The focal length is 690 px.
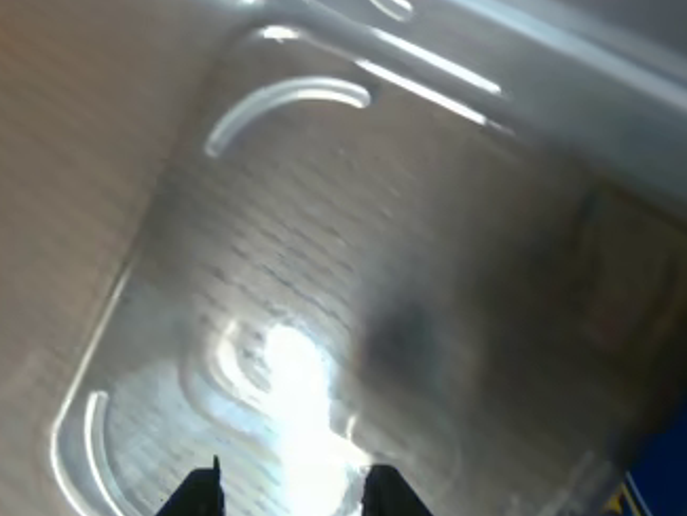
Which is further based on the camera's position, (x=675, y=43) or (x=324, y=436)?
(x=324, y=436)

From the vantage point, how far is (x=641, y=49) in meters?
0.107

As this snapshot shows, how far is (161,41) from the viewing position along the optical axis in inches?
4.92

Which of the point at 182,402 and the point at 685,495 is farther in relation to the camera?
the point at 182,402

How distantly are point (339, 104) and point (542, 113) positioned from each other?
0.033m

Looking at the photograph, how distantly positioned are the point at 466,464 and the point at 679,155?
6.1 centimetres

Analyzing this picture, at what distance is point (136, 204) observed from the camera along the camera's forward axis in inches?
5.15

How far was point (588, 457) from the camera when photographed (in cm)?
11.7

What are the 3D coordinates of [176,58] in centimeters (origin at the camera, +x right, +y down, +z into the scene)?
(-3.1, -3.7, 12.5)

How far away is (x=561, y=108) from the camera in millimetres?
111

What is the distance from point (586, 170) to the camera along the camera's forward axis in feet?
0.365

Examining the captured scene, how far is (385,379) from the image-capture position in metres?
0.124

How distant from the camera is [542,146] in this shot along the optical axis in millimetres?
112

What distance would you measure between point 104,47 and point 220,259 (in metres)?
0.046

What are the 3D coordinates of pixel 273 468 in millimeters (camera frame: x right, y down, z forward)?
(-14, 41, 131)

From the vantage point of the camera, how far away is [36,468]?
5.72 inches

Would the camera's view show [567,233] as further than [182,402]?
No

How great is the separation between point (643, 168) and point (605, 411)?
40 mm

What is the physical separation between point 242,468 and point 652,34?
10.3 cm

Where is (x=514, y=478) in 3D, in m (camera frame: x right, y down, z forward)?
(0.029, 0.038, 0.120)

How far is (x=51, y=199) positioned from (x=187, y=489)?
0.077 meters
